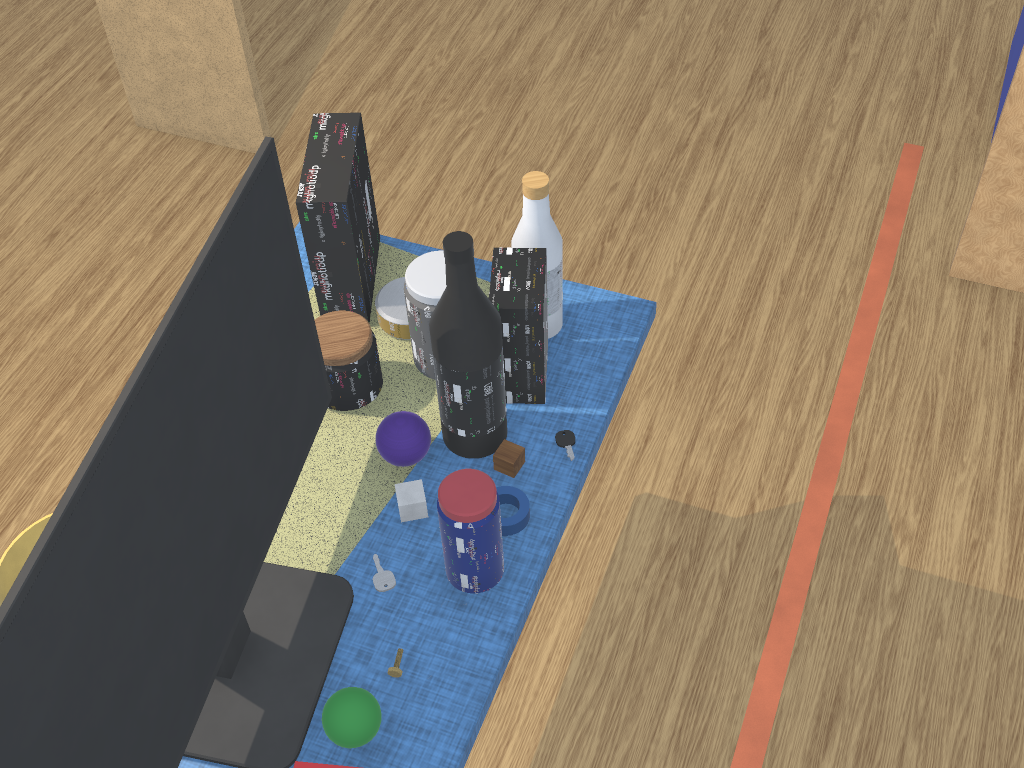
Question: What's the range from the camera to the surface at <267, 670> (m)? No need to be exact.
Answer: 1.2

Question: What depth would a depth sensor at the camera report for the surface at <721, 740> (m)? No need to be exact.
Answer: 2.2

Question: Is the separation between the jar at pixel <349, 359> and the camera under 2 metres? True or false?
Answer: true

